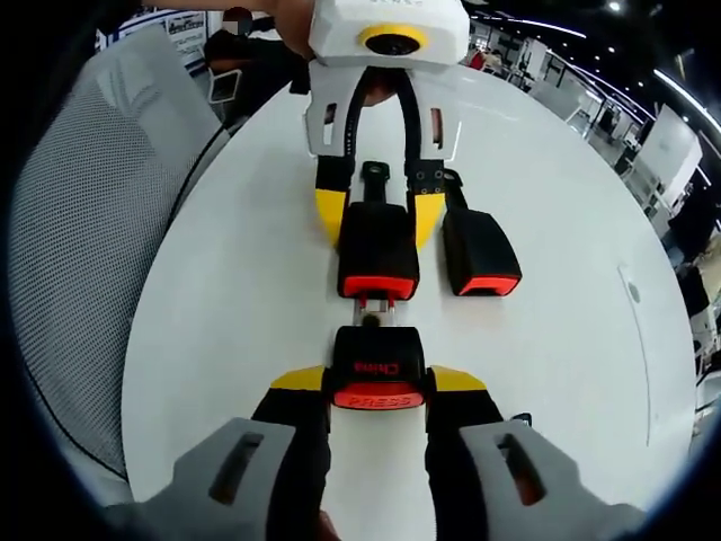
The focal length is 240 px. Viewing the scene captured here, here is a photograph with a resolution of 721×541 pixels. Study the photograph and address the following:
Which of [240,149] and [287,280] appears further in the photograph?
[240,149]

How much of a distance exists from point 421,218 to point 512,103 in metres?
0.83

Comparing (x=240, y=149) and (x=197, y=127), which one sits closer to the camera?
(x=197, y=127)

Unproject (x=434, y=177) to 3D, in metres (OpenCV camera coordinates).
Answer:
(0.044, -0.062, 0.145)

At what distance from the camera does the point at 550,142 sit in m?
0.41

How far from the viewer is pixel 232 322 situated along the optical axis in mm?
143

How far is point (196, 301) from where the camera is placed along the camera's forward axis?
14.7 cm

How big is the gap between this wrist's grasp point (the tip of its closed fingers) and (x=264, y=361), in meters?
0.07

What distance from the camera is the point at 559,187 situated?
0.943 feet

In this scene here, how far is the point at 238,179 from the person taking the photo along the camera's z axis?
0.727 feet

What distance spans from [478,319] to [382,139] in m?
0.25

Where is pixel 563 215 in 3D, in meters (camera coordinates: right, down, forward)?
(0.281, -0.079, 0.249)

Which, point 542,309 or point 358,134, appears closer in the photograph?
point 542,309

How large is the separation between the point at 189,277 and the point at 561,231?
0.41 m

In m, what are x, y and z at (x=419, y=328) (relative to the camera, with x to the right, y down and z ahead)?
(0.035, 0.039, 0.155)

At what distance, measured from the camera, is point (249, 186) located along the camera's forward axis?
21.6 cm

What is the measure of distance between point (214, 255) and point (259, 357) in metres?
0.10

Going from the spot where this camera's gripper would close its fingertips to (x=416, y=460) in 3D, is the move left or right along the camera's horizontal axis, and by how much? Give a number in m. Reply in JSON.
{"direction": "right", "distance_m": 0.026}

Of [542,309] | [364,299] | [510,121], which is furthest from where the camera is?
[510,121]

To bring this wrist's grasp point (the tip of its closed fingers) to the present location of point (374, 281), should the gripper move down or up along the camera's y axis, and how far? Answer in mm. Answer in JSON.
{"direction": "up", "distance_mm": 56}

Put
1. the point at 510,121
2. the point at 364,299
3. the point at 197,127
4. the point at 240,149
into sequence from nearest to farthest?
1. the point at 364,299
2. the point at 197,127
3. the point at 240,149
4. the point at 510,121

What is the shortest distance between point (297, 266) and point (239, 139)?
9.82 inches

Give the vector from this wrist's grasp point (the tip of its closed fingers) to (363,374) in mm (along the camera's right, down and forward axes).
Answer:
(-6, -10, -14)

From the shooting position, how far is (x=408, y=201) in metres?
0.16

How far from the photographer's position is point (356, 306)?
0.506 ft

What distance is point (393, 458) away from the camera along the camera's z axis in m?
0.11

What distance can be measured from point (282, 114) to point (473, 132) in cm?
32.5
